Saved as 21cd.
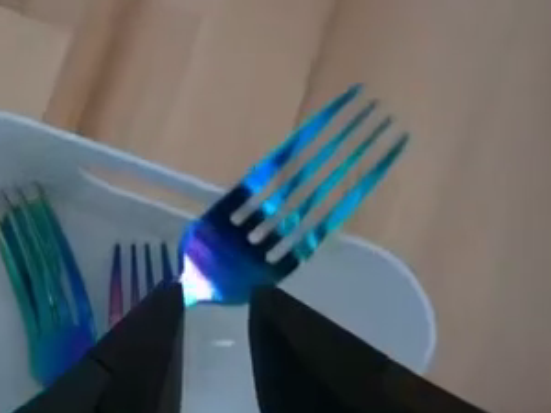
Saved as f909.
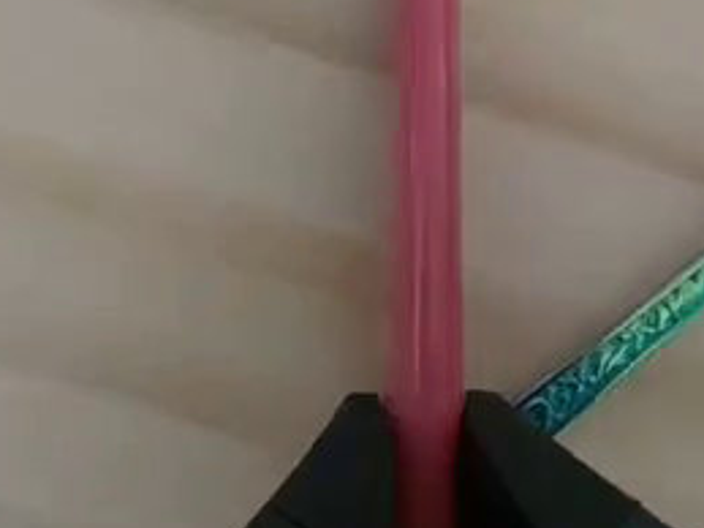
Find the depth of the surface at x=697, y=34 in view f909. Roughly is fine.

About 12 centimetres.

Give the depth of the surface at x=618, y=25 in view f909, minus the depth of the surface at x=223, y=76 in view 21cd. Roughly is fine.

-12 centimetres.

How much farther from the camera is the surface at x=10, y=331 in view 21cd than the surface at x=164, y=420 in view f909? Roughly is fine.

8 centimetres.

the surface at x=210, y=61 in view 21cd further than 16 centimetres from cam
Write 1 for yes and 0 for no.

1

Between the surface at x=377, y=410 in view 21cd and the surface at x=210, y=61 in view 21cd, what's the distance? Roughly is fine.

About 19 centimetres.

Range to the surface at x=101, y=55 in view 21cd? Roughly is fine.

About 22 centimetres.

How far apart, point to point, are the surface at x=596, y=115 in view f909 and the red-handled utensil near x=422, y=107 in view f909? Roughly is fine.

About 3 centimetres.

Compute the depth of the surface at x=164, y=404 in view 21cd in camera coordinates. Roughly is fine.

About 7 centimetres.

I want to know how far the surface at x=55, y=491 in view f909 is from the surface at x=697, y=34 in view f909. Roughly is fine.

About 11 centimetres.

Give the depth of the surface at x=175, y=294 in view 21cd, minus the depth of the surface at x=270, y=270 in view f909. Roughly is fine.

-2 centimetres.

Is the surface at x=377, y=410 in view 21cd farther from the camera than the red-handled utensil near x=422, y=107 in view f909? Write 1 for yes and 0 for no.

0

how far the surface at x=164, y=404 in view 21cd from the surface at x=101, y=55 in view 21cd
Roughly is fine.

About 18 centimetres.

